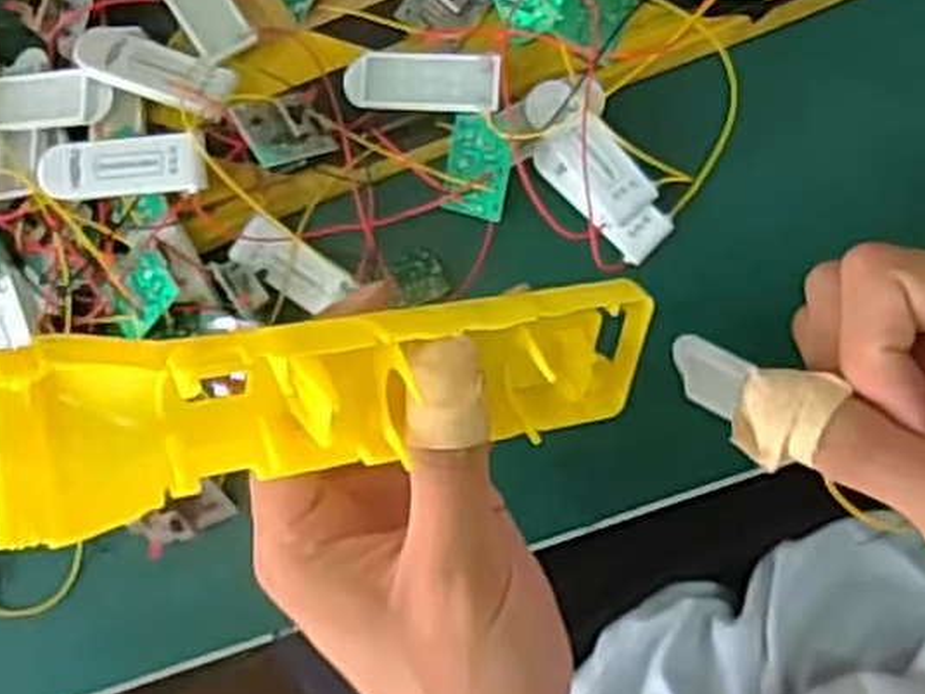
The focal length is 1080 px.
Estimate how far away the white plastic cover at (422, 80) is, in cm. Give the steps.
Edges: (342, 81), (501, 85)
Real span ≈ 5.8 cm
Span in pixels = √((501 - 342)² + (85 - 81)²) = 159 px
Distance = focal length × real span / span in pixels = 1080 × 5.8 / 159 = 39.4 cm
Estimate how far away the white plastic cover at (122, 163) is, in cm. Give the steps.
Edges: (36, 173), (206, 162)
Real span ≈ 6.1 cm
Span in pixels = √((206 - 36)² + (173 - 162)²) = 170 px
Distance = focal length × real span / span in pixels = 1080 × 6.1 / 170 = 38.8 cm
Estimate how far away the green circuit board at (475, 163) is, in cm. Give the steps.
Edges: (486, 117), (470, 217)
Real span ≈ 3.7 cm
Span in pixels = √((486 - 470)² + (217 - 117)²) = 101 px
Distance = focal length × real span / span in pixels = 1080 × 3.7 / 101 = 39.6 cm
